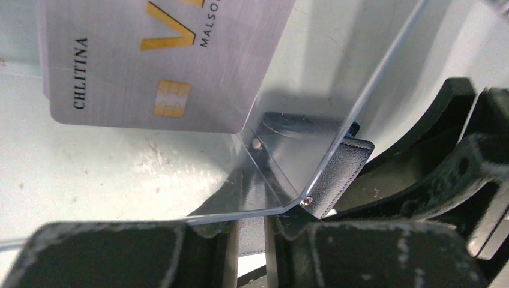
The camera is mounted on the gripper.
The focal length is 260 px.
The Euclidean distance from the gripper fingertips to the protruding credit card is 8.8 cm.
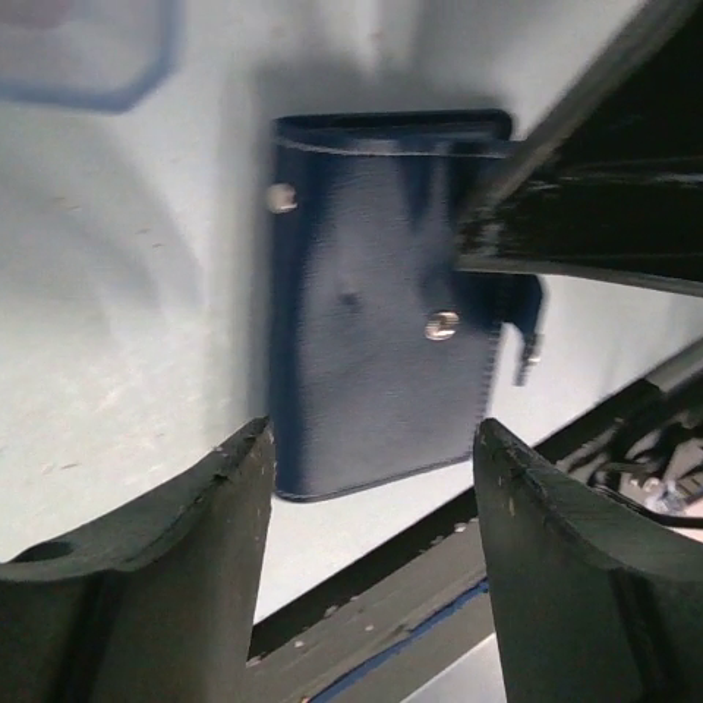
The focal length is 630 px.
The Euclidean distance from the gripper fingertips to the small metal snap located at (441,322) is 4.6 cm.
